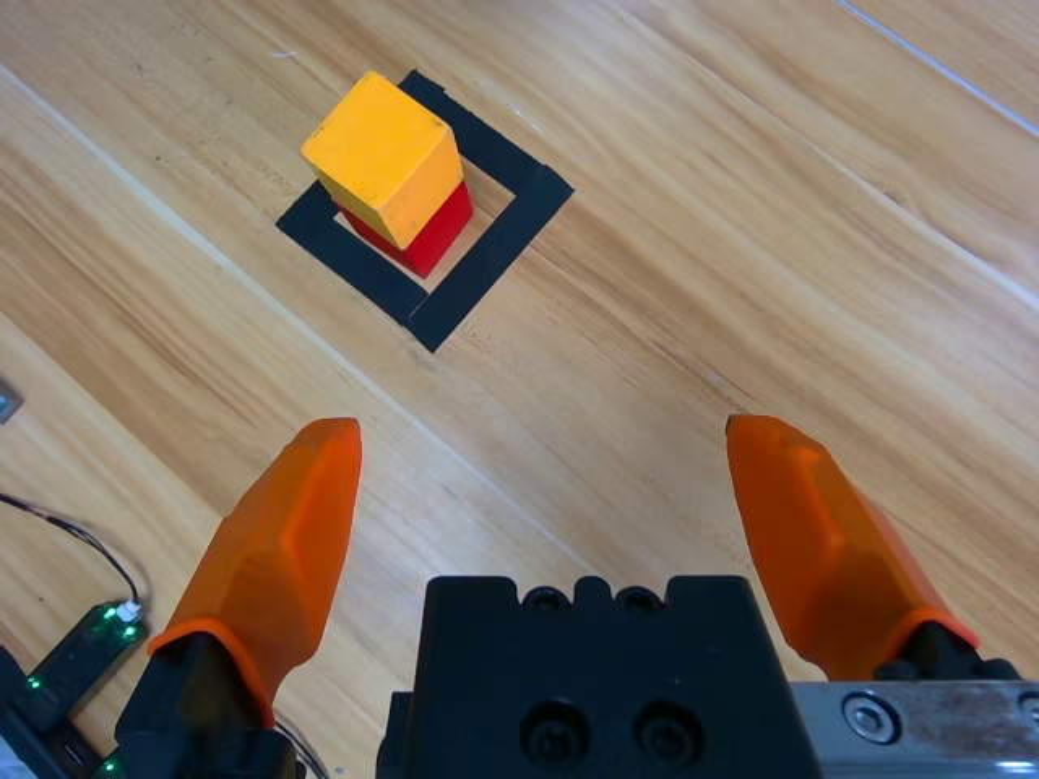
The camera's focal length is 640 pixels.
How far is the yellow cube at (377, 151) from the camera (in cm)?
22.7
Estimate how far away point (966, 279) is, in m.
0.28
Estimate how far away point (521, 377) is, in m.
0.29
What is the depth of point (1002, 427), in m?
0.28
